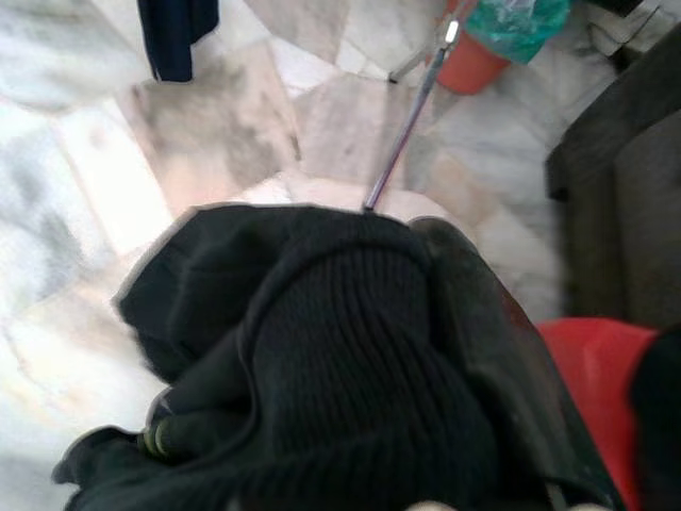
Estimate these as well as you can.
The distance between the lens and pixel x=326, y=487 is 6.3 cm.
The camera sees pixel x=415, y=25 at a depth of 118.1 cm.
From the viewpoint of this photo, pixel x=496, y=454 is 7.2 cm away.
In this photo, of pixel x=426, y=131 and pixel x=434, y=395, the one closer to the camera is pixel x=434, y=395.
